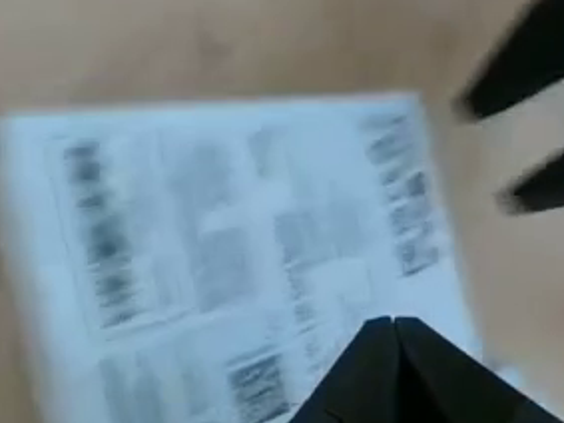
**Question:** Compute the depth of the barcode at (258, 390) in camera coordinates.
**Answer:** 14.1 centimeters.

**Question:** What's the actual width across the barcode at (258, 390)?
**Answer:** 1.2 centimeters.

